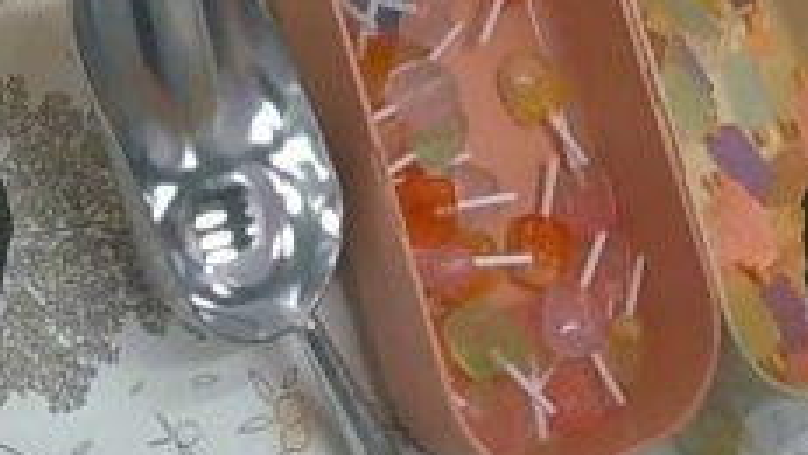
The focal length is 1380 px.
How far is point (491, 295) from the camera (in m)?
0.421
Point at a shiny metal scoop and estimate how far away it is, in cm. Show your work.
Location: (225, 173)
Edge pixels: (140, 254), (341, 194)
Apparent span = √((341 − 140)² + (254 − 194)²) = 210 px
Real span ≈ 5.7 cm
Distance = focal length × real span / apparent span = 1380 × 5.7 / 210 = 37.5 cm
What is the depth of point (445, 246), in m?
0.403
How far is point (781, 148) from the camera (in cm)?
49.7
